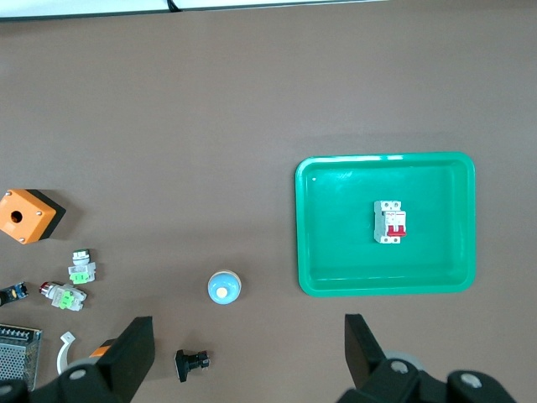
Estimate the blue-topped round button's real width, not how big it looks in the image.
roughly 6.0 centimetres
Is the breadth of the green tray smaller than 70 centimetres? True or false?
true
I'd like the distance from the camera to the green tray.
roughly 63.6 centimetres
